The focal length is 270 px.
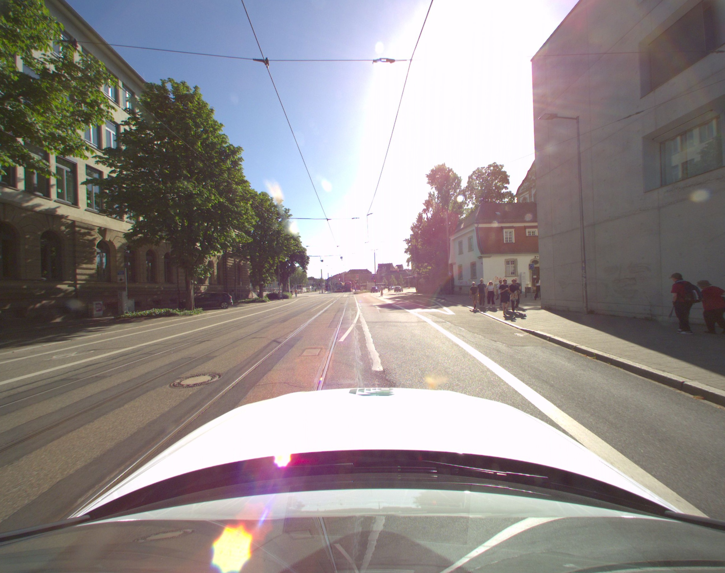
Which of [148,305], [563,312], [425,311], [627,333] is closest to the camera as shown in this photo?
[627,333]

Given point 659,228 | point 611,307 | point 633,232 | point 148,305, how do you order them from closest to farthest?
1. point 659,228
2. point 633,232
3. point 611,307
4. point 148,305

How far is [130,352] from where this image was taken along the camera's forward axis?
735 centimetres

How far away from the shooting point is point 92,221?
18569 millimetres

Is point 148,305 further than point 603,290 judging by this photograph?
Yes

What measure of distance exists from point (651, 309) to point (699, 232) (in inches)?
109

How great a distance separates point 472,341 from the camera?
299 inches

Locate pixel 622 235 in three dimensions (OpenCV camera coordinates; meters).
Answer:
(9.71, -1.86, 10.33)

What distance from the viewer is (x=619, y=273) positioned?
10483 millimetres

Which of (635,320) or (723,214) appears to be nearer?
(723,214)

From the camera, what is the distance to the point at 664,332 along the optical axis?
7.26m

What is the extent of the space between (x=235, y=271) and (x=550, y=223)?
3950 cm

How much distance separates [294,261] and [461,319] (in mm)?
39955

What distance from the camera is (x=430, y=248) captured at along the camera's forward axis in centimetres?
5450

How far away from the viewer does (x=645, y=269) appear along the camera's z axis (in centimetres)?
954

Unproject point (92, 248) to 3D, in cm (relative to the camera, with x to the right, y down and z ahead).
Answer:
(-1867, -244, 1840)

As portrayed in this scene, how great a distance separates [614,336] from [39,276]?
2635cm

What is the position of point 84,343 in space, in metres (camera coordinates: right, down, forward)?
(-10.30, 2.09, 9.86)

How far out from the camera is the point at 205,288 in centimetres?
3249

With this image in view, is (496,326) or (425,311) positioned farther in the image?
(425,311)

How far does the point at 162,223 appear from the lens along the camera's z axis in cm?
1660

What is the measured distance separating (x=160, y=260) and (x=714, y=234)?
33.8 meters

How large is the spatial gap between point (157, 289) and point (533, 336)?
2890cm
